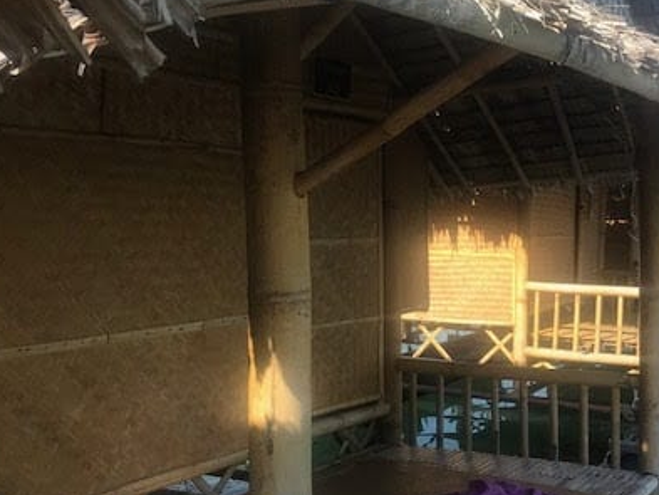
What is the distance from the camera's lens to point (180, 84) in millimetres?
3928

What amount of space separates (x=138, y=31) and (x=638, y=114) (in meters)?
3.58

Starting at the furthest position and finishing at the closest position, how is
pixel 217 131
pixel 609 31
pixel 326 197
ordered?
1. pixel 326 197
2. pixel 217 131
3. pixel 609 31

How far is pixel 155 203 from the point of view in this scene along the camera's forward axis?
3853mm

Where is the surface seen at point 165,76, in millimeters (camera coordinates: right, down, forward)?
(-738, -775, 3853)

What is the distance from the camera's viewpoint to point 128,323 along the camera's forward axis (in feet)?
12.3

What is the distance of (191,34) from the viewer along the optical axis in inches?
69.9

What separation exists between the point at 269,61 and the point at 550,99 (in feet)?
9.01

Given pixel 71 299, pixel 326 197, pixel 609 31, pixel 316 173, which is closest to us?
pixel 316 173

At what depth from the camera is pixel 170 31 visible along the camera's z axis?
355 centimetres

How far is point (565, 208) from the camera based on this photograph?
34.6ft

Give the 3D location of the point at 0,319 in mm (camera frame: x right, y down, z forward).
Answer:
(-1226, 271, 3246)

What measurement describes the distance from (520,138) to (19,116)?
3094 millimetres

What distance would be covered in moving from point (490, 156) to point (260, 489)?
3605 millimetres

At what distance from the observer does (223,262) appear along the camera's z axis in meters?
4.22

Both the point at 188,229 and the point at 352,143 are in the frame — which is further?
the point at 188,229

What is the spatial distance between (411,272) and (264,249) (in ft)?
10.6

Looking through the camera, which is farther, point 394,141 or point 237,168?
point 394,141

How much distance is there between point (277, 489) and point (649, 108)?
325 centimetres

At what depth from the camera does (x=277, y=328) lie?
2.37 metres

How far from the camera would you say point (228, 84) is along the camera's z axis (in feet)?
13.7

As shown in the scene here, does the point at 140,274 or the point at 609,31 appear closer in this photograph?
the point at 609,31

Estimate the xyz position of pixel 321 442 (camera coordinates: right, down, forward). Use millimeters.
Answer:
(-75, 1873, 8037)
